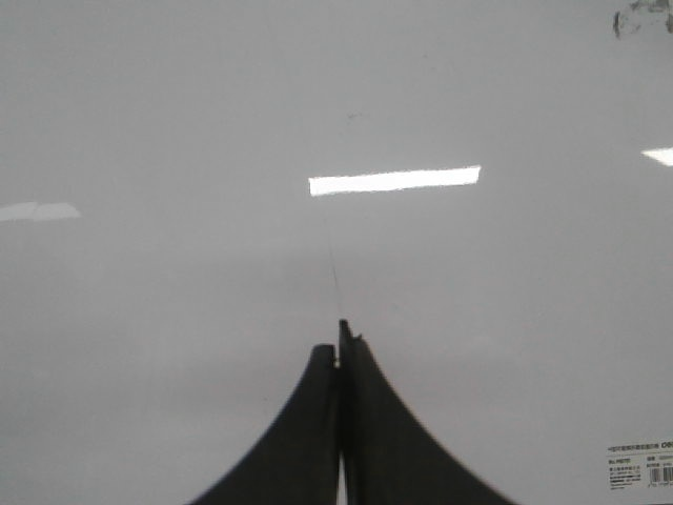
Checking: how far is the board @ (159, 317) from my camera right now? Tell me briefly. Its depth is about 12.6 inches.
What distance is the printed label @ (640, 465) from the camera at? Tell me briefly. About 12.2 inches.
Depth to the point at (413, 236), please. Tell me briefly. Looks like 12.2 inches.
